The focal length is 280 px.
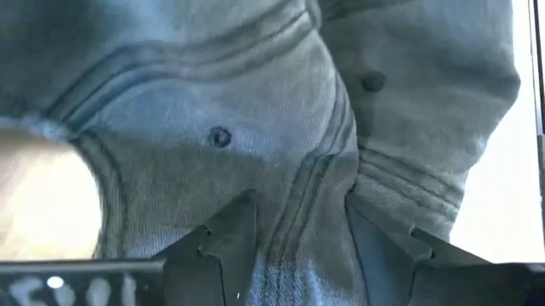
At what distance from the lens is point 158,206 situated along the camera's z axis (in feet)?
0.333

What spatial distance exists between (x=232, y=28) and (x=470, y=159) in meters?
0.118

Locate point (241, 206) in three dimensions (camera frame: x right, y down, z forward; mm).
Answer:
(-11, 16, 87)

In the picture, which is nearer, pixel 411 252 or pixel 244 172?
pixel 411 252

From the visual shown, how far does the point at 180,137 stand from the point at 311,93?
55 millimetres

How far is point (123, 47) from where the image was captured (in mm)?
107

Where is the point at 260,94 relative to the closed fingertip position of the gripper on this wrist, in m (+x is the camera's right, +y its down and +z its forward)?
(-0.016, -0.044, 0.004)

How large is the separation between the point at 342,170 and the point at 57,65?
0.376 ft

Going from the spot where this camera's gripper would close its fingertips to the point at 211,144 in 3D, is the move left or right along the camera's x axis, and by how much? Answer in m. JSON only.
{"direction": "left", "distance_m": 0.035}

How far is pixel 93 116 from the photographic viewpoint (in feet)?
0.338

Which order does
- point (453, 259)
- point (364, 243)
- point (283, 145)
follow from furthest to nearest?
1. point (283, 145)
2. point (364, 243)
3. point (453, 259)

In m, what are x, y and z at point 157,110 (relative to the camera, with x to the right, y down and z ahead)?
(-0.046, -0.018, 0.108)

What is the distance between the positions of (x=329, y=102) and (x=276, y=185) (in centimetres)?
4.1

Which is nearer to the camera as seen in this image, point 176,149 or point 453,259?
point 453,259

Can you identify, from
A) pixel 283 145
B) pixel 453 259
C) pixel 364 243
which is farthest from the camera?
pixel 283 145

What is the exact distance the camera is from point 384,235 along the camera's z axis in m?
0.072

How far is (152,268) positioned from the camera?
0.034 meters

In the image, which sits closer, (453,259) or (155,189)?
(453,259)

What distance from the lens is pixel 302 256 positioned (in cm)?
9.6

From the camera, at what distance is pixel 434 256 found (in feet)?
0.199

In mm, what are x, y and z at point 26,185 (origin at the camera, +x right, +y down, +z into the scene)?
(-82, 10, 90)

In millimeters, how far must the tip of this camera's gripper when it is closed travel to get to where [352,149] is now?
32

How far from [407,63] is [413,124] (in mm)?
33

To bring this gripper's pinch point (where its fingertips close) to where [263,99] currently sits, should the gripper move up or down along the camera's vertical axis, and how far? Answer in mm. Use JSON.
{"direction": "up", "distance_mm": 43}

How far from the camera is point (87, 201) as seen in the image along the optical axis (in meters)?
0.095

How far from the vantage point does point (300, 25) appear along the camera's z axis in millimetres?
115

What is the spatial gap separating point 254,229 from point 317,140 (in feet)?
0.142
